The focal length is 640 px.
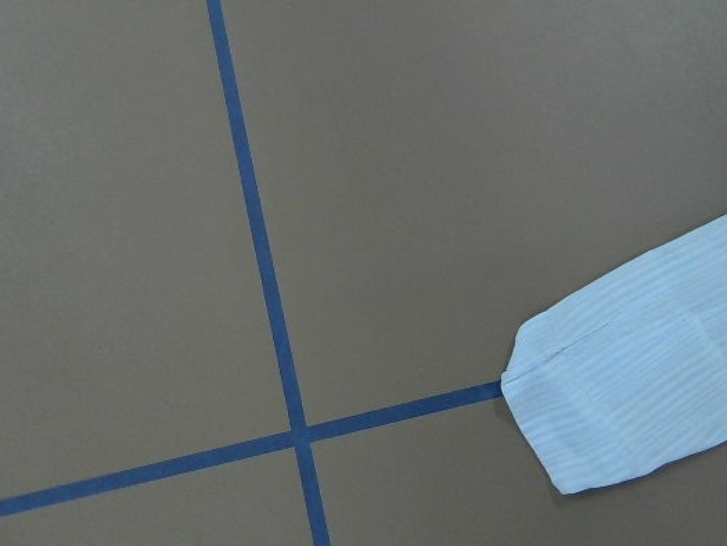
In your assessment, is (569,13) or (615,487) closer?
(615,487)

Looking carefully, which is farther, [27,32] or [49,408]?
[27,32]

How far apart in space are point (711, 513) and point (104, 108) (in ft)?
1.558

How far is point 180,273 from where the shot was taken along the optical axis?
0.429 metres

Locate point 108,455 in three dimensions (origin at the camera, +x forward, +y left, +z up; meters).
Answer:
(0.409, 0.160, -0.114)

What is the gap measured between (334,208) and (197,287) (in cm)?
10.5

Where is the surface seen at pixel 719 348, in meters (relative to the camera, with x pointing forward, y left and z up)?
(0.401, -0.223, -0.047)

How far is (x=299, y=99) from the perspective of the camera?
1.475 ft

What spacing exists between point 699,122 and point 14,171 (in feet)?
1.550

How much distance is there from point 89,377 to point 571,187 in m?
0.339

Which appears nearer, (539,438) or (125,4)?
(539,438)

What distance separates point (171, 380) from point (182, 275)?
0.225 ft

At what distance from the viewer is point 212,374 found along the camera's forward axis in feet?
1.363

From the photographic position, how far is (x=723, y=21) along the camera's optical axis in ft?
1.463

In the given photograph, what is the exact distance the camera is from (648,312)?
0.407 meters

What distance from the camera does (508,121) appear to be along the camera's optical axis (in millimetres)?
439

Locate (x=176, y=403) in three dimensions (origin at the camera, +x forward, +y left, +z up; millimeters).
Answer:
(413, 119, -83)

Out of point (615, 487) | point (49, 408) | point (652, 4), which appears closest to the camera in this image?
point (615, 487)

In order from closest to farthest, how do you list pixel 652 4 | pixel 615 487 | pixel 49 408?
pixel 615 487 < pixel 49 408 < pixel 652 4

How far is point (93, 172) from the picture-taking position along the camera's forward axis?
44.6cm

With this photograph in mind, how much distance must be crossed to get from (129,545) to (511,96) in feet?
1.252

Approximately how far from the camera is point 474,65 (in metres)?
0.448

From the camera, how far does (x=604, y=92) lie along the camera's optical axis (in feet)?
1.443
